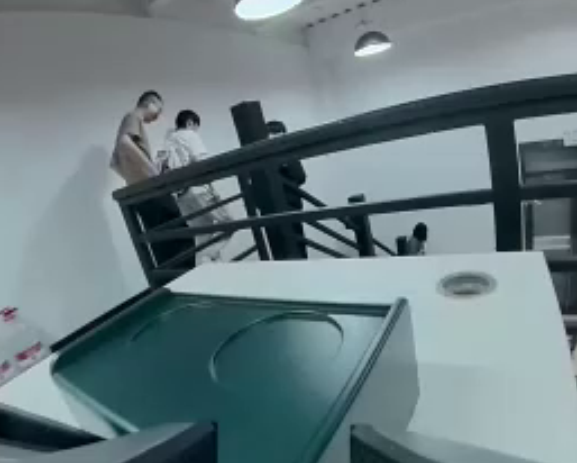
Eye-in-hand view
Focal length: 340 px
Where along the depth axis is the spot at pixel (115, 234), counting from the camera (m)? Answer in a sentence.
Relative to the camera, the spot at pixel (115, 234) sits at a depth of 2.70 metres.
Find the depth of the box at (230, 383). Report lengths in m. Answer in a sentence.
In this image, the depth of the box at (230, 383) is roughly 0.17 metres.
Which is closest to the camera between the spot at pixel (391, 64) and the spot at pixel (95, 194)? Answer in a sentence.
Between the spot at pixel (391, 64) and the spot at pixel (95, 194), the lens is nearest to the spot at pixel (95, 194).
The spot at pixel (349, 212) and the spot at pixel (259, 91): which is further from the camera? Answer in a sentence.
Comparing how far the spot at pixel (349, 212) and the spot at pixel (259, 91) are from the camera, the farther is the spot at pixel (259, 91).
